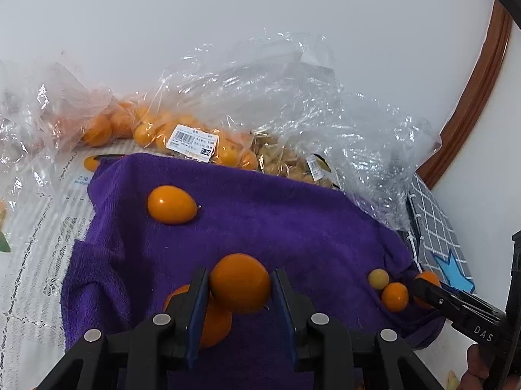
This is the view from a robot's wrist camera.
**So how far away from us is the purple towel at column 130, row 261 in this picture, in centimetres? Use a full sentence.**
The purple towel at column 130, row 261 appears at a camera distance of 14.1 centimetres.

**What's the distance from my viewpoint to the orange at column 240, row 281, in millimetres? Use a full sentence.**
The range from the camera to the orange at column 240, row 281 is 111 millimetres.

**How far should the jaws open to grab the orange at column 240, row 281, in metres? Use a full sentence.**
The width of the orange at column 240, row 281 is 0.032 metres.

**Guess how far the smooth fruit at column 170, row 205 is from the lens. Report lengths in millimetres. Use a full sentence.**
Looking through the camera, the smooth fruit at column 170, row 205 is about 180 millimetres away.

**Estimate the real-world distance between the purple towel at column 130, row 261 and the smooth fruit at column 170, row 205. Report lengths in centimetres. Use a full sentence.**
The smooth fruit at column 170, row 205 lies at a distance from the purple towel at column 130, row 261 of about 5.8 centimetres.

